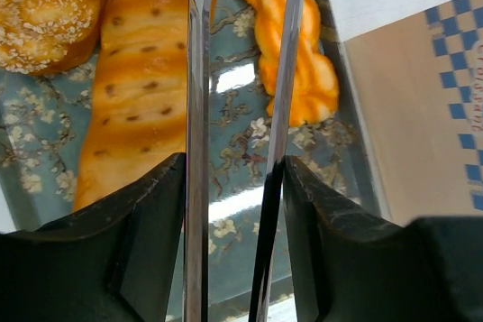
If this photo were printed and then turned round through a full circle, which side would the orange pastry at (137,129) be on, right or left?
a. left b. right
a
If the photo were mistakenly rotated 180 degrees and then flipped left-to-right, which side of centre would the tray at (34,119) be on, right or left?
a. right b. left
b
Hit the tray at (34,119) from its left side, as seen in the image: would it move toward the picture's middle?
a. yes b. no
a
